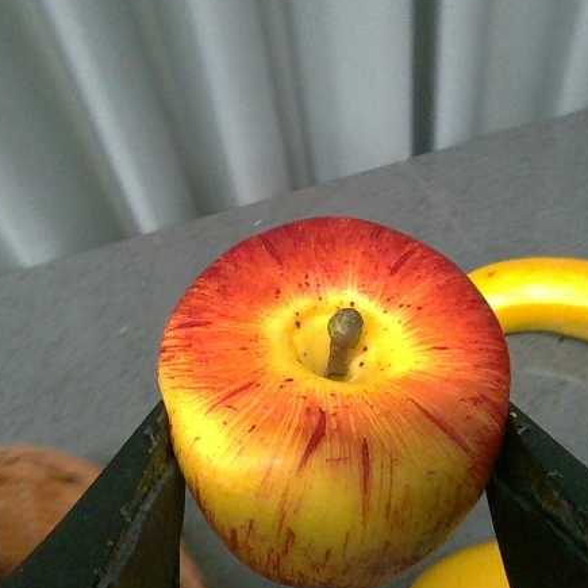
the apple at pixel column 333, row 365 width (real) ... 5.8 centimeters
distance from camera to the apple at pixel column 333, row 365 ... 9.0 centimeters
